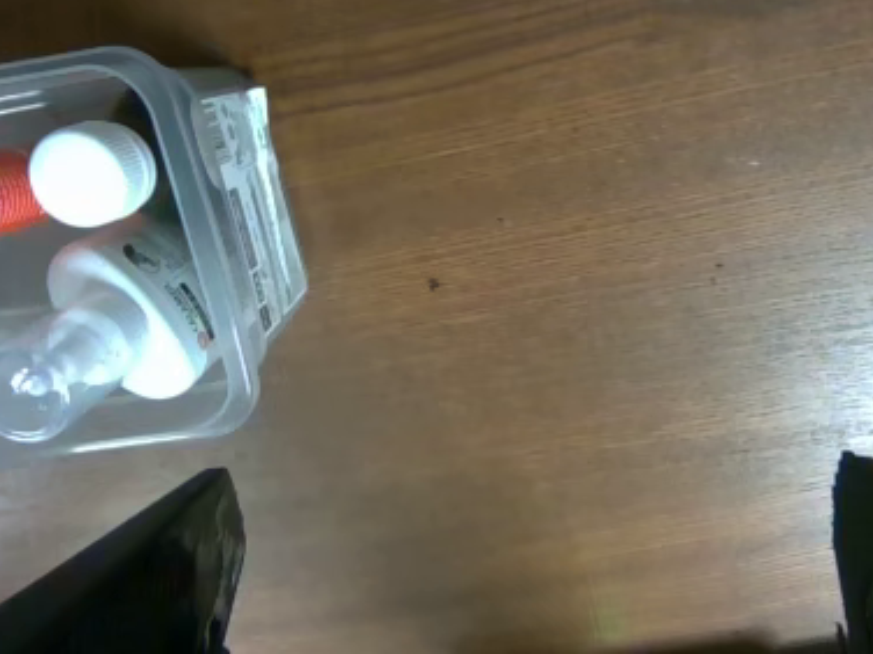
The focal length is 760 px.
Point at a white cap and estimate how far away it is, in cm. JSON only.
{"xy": [91, 165], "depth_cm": 22.0}
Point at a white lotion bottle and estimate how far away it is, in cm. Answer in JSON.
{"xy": [124, 337], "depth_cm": 23.9}
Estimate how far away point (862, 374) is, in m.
0.339
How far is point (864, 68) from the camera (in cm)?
30.5
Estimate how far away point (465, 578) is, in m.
0.386
